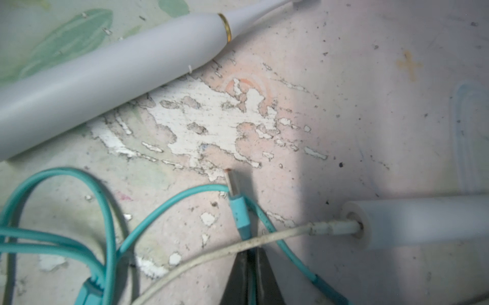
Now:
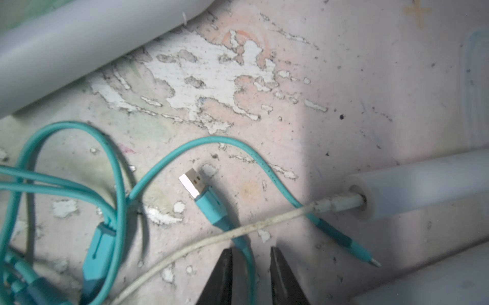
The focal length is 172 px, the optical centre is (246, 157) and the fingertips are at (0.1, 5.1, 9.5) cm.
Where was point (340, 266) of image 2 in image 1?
out of view
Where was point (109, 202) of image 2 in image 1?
[99, 257]
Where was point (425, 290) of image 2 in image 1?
out of view
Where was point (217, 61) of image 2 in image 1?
[220, 108]
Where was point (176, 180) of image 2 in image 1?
[173, 230]
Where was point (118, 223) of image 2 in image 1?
[107, 280]
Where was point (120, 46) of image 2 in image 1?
[124, 95]
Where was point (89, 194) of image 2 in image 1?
[78, 250]
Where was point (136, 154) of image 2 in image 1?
[133, 201]
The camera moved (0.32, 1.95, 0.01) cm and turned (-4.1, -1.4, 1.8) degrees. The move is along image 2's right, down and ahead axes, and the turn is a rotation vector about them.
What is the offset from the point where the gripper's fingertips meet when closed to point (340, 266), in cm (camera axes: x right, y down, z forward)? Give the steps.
Same point in image 1: out of view, so can't triangulate
Estimated depth ≈ 10.4 cm
Right of the camera ≈ 5.6 cm
Down from the camera ≈ 6.1 cm
From the fingertips = (right, down, depth) - fingertips = (5.6, 6.1, 10.4) - (0.1, 5.1, 9.5) = (5.5, 1.0, 0.9) cm
Between the fingers? no
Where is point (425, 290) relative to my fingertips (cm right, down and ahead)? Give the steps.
Same point in image 1: out of view, so can't triangulate
Estimated depth ≈ 9.9 cm
Right of the camera ≈ 10.4 cm
Down from the camera ≈ 7.1 cm
From the fingertips = (right, down, depth) - fingertips = (10.4, 7.1, 9.9) - (0.1, 5.1, 9.5) = (10.3, 2.0, 0.4) cm
Between the fingers? no
